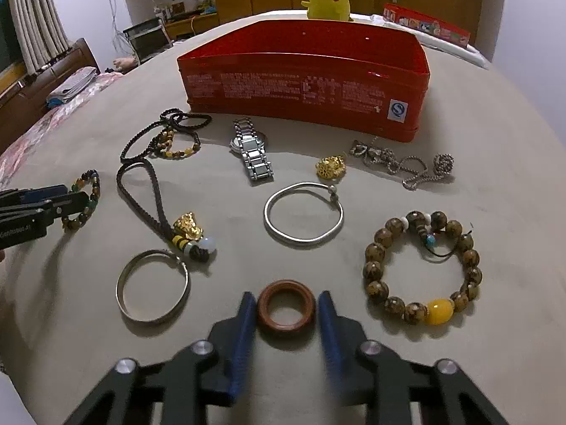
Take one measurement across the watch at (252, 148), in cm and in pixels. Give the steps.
True size ~ 2.5 cm
Edges: (234, 152), (265, 146)
Size in pixels = sqrt((265 - 234)**2 + (152 - 146)**2) = 32 px
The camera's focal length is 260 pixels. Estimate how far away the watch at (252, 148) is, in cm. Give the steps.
Distance = focal length * true size / size in pixels = 260 * 2.5 / 32 = 20.3 cm
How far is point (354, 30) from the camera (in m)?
0.288
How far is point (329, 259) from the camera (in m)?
0.140
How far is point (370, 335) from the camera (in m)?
0.114
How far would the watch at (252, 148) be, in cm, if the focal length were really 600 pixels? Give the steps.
Distance = focal length * true size / size in pixels = 600 * 2.5 / 32 = 46.9 cm
